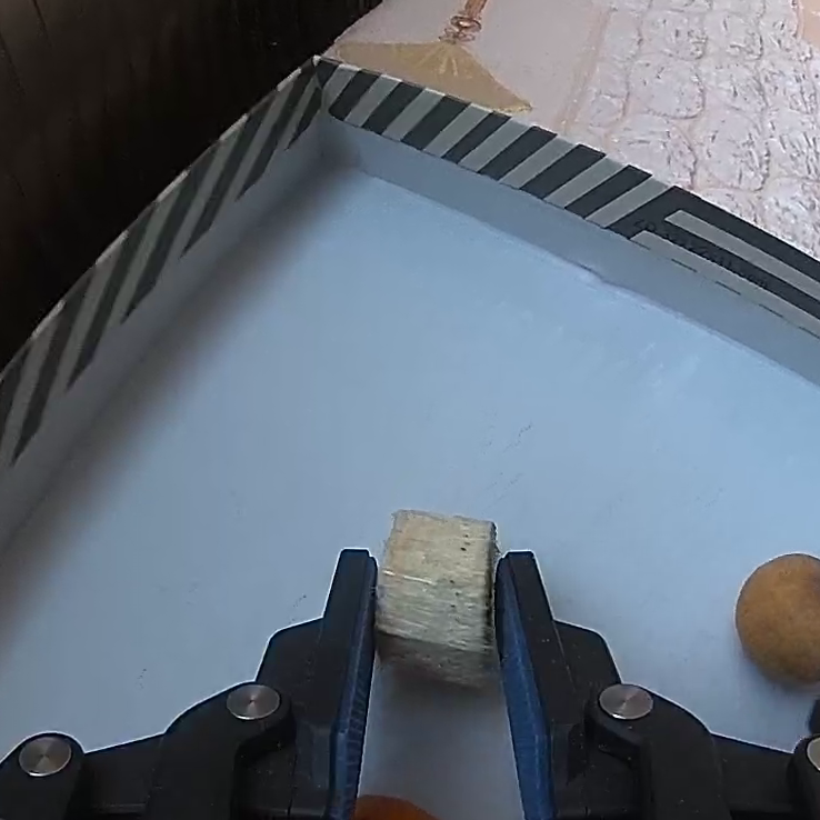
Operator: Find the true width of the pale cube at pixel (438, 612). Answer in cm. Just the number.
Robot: 1.9
